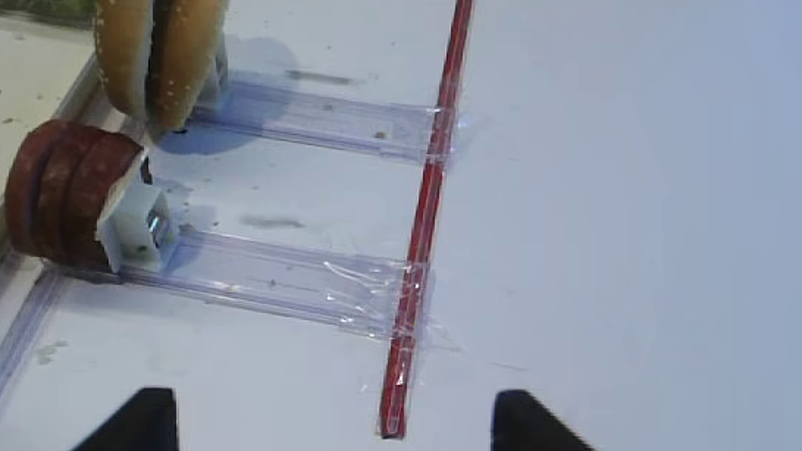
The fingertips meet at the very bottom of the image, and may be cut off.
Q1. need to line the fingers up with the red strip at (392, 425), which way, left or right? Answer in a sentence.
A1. Measured against the claw, the red strip at (392, 425) lies right.

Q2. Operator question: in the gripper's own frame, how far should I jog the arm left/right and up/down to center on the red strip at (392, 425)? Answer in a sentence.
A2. Move the gripper 0.025 metres to the right and 0.104 metres down.

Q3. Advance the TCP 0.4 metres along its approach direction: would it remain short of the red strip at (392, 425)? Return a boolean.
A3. false

